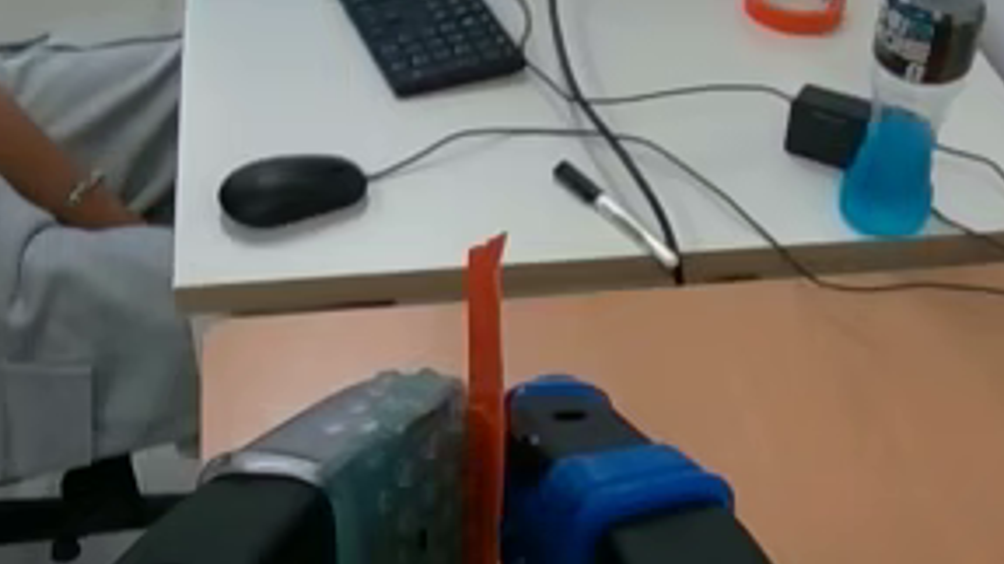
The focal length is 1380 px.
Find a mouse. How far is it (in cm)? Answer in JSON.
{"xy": [281, 190], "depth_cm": 95.8}
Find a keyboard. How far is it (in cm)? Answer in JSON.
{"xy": [428, 26], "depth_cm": 113.9}
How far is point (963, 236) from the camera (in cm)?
101.1
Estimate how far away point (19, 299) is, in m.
1.097
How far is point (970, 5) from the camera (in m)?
0.883
